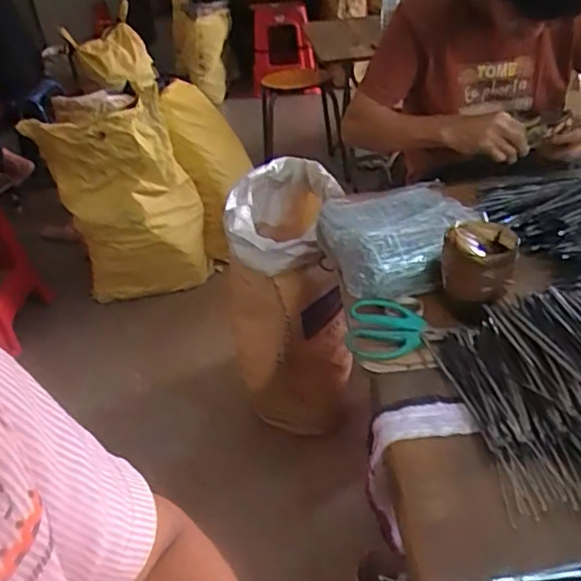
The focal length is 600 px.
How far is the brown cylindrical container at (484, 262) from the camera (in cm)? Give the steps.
Edge pixels: (479, 220), (479, 303)
Real size ≈ 10.1 cm
Apparent size = 303 − 220 = 83 px
Depth = focal length × real size / apparent size = 600 × 10.1 / 83 = 73.0 cm
